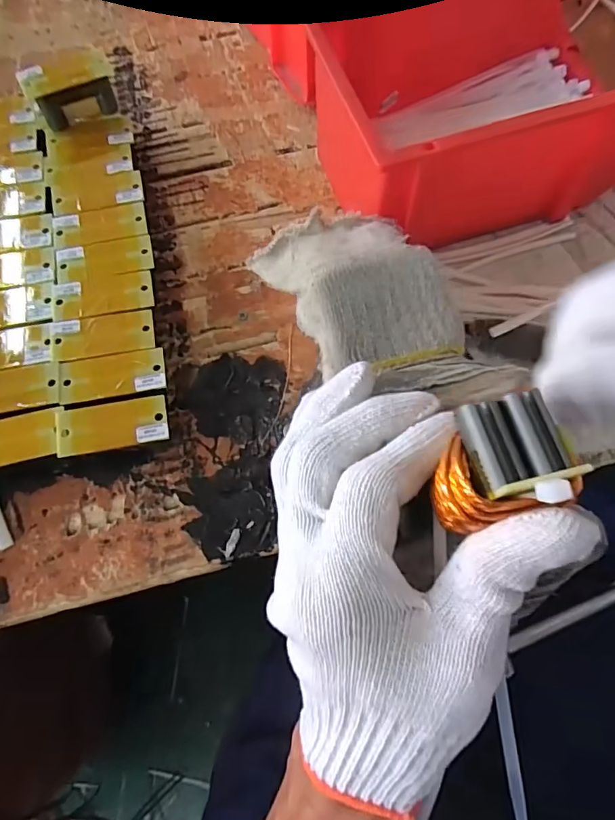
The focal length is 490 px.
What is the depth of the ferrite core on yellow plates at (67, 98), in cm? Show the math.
Edges: (43, 116), (114, 92)
Real span ~ 6.2 cm
Apparent span = sqrt((114 - 43)**2 + (116 - 92)**2) = 75 px
Depth = focal length * real span / apparent span = 490 * 6.2 / 75 = 40.5 cm
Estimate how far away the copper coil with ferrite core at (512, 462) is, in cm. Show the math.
Edges: (434, 512), (589, 465)
Real span ~ 5.5 cm
Apparent span = sqrt((589 - 434)**2 + (512 - 465)**2) = 162 px
Depth = focal length * real span / apparent span = 490 * 5.5 / 162 = 16.6 cm
